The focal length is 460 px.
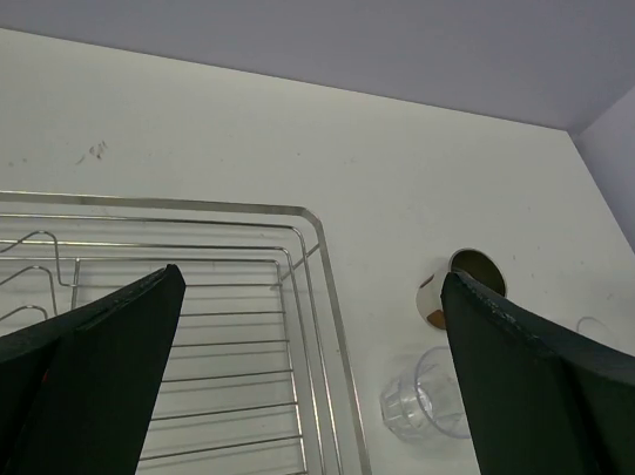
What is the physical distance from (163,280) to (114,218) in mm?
383

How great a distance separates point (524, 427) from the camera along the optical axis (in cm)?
8.9

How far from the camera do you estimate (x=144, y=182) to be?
1.700 ft

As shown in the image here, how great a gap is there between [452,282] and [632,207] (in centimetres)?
89.5

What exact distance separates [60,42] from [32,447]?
631 millimetres

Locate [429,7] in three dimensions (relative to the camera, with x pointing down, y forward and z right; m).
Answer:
(-0.318, 0.619, 0.154)

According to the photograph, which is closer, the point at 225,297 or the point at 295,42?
the point at 225,297

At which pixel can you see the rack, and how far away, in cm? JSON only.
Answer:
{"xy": [308, 293], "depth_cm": 52.3}

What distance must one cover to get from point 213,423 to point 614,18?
79.8 cm

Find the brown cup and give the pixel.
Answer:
[434,299]

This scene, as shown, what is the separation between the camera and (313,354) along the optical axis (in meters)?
0.489

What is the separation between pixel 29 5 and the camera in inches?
21.02

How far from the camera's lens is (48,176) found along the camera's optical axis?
0.481 meters

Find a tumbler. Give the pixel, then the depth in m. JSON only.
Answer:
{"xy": [419, 399], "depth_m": 0.461}

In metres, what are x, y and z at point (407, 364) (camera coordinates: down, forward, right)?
(0.144, 0.522, 0.103)

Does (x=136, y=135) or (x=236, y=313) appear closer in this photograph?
(x=236, y=313)

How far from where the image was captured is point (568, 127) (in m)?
0.912

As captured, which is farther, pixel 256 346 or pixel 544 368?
pixel 256 346

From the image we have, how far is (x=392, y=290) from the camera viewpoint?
565mm

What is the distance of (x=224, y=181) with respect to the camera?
55.7 cm
